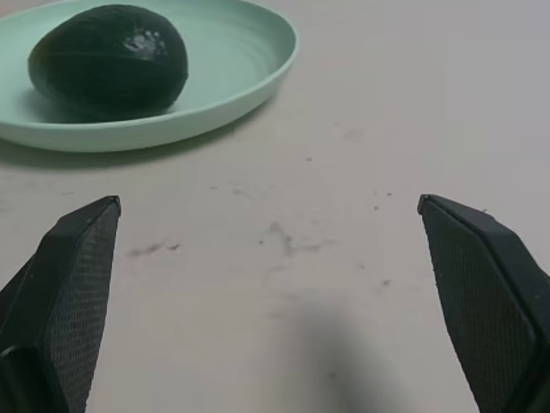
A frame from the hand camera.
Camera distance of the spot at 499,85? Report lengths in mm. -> approx. 282 millimetres
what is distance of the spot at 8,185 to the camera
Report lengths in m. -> approx. 0.205 metres
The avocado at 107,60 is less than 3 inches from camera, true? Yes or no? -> no
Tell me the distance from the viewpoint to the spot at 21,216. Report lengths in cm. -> approx. 19.0 centimetres
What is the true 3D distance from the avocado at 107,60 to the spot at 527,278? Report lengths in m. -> approx. 0.173 metres
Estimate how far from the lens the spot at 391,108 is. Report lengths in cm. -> approx. 26.0 centimetres
